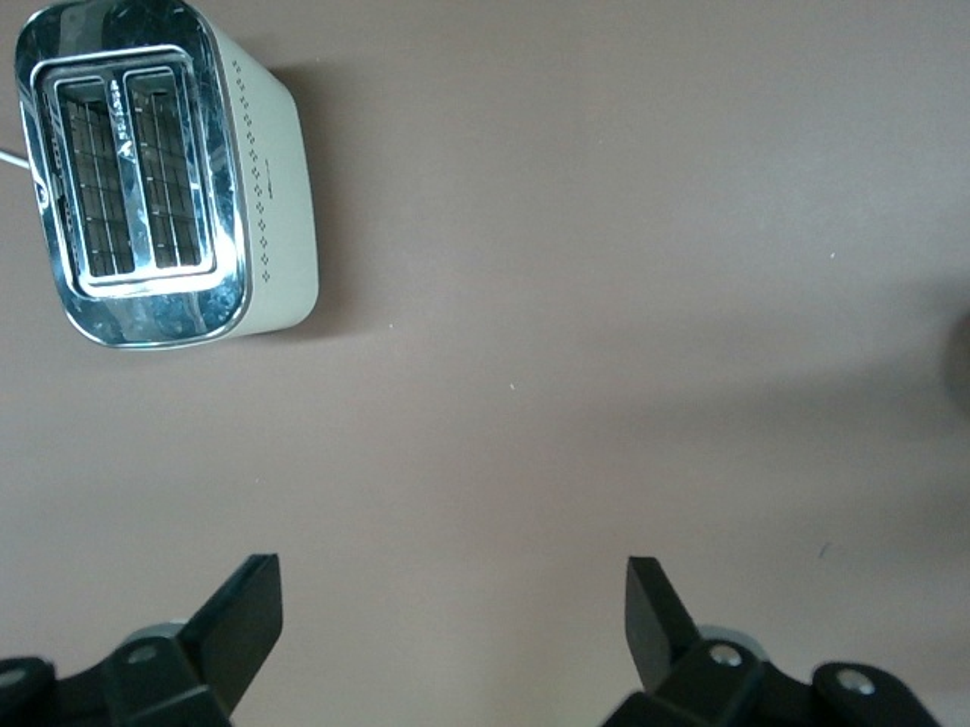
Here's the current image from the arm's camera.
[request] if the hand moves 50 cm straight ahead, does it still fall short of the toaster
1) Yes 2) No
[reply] 2)
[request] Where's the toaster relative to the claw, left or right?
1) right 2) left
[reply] 2)
